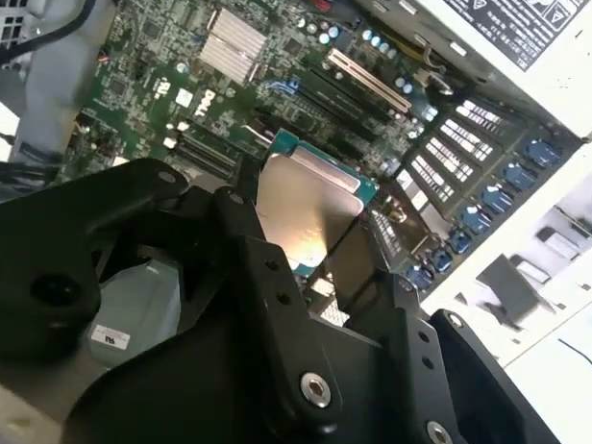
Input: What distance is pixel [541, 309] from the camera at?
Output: 324 mm
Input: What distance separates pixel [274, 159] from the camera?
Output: 135 mm
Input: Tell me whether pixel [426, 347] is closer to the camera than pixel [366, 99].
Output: yep
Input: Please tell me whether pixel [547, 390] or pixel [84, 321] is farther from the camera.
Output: pixel [547, 390]
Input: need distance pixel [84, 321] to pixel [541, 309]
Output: 364 mm
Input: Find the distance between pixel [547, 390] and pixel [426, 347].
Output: 713 mm
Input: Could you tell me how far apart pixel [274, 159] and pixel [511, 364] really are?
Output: 611 mm
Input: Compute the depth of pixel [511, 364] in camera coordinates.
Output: 583 mm
